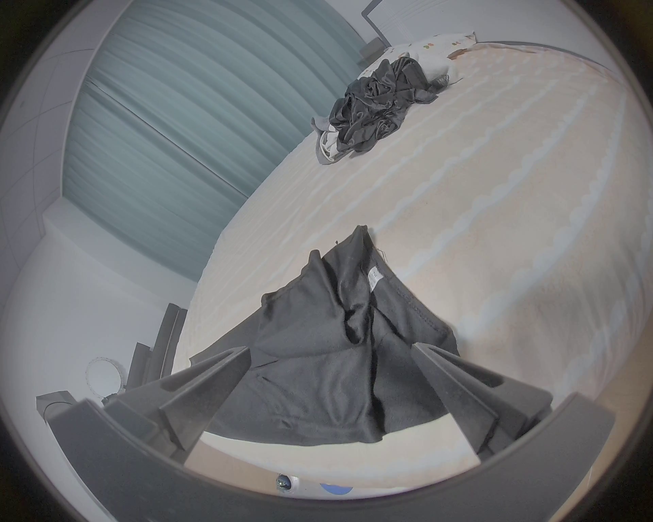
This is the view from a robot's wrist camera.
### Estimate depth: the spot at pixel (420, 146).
approx. 23.2 centimeters

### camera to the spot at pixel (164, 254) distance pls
approx. 180.2 centimeters

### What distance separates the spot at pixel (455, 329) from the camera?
approx. 10.9 centimeters

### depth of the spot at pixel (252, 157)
approx. 135.6 centimeters

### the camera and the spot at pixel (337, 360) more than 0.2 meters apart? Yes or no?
no

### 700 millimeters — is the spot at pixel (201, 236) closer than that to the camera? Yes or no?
no

